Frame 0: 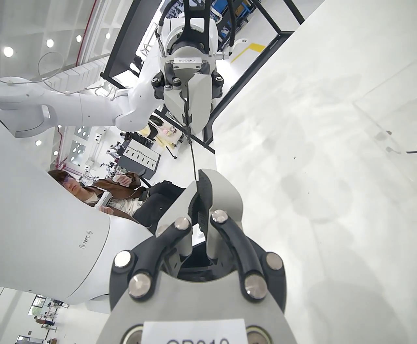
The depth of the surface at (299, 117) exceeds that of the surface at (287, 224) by 5.8 centimetres.
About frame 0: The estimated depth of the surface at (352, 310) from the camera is 11.1 centimetres.
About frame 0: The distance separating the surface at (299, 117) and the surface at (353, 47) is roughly 14.2 centimetres.
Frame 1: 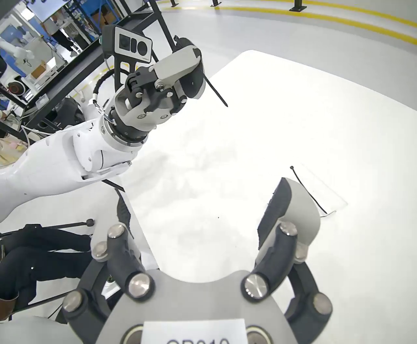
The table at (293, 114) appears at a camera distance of 35.1 centimetres.
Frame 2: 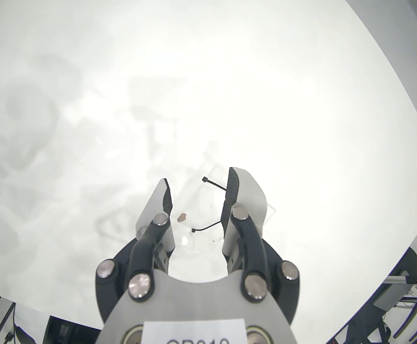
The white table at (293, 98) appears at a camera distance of 19.0 centimetres.
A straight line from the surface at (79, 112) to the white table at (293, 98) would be 24.3 centimetres long.
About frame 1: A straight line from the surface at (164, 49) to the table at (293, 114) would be 242.7 centimetres long.
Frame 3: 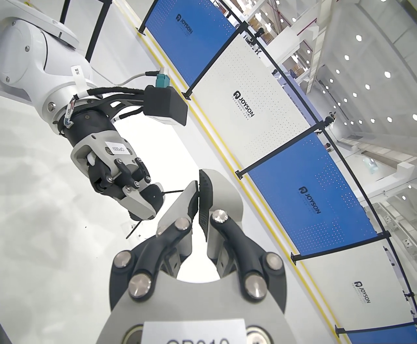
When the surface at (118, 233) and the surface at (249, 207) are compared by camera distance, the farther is the surface at (249, 207).
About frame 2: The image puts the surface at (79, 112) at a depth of 15.7 centimetres.
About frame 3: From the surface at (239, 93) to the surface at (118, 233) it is 196.8 centimetres.
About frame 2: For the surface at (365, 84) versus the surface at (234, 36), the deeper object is the surface at (365, 84).
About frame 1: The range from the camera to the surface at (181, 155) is 40.7 centimetres.
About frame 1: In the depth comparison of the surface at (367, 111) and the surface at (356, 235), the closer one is the surface at (356, 235).
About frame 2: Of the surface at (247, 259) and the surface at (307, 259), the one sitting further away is the surface at (307, 259).
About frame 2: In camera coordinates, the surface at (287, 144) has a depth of 20.4 centimetres.
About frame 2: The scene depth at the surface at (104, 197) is 18.2 centimetres.
